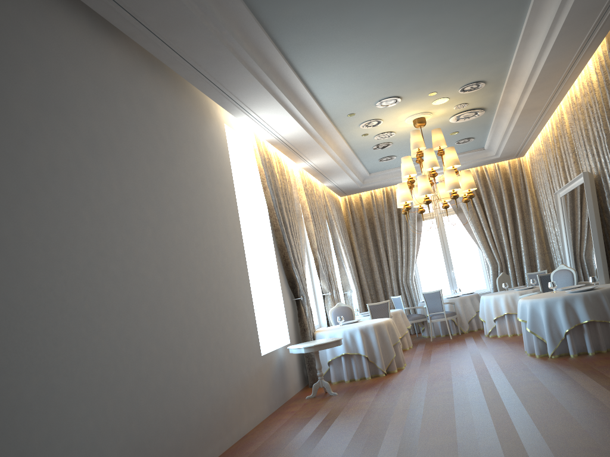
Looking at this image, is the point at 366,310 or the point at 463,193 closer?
the point at 463,193

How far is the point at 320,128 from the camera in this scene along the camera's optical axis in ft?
29.8

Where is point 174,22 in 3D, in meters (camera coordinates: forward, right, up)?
(4.79, -1.18, 1.86)

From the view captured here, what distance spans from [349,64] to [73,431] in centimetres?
535

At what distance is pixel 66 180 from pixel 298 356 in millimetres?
5627

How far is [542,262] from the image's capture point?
13.4 m

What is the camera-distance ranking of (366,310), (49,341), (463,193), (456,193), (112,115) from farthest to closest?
(366,310) > (463,193) > (456,193) > (112,115) > (49,341)

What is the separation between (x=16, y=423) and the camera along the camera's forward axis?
3075mm

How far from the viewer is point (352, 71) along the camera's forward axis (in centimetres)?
718

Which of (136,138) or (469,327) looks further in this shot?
(469,327)

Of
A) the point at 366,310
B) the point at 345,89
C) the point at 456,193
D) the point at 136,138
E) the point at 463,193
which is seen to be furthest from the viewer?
the point at 366,310

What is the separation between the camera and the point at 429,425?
5121mm

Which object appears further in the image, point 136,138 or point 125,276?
point 136,138

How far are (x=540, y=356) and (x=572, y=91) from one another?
4.60 m

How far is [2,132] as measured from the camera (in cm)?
343

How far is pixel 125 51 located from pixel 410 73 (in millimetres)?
4085

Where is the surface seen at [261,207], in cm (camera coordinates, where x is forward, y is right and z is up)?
(874, -72, 34)

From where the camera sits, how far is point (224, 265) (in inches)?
256

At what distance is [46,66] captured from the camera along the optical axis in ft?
13.1

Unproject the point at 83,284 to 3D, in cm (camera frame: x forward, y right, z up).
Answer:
(389, -163, -41)

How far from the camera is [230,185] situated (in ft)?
23.8

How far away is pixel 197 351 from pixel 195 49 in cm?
307

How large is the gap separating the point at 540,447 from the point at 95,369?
337 centimetres
